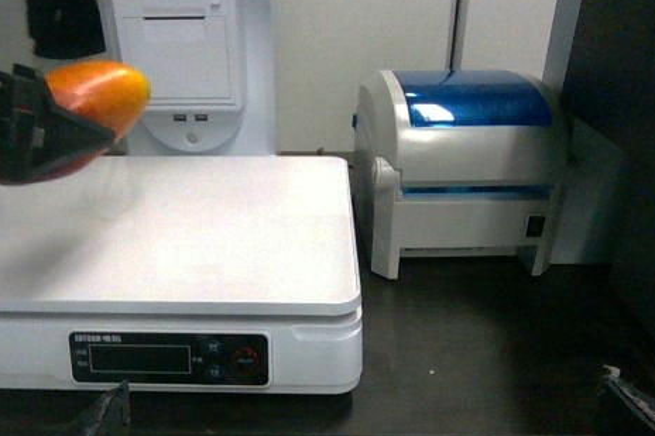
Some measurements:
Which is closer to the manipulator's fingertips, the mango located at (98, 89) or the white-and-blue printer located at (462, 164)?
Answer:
The mango
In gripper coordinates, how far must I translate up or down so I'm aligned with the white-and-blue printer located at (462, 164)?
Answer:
Down 9.4 cm
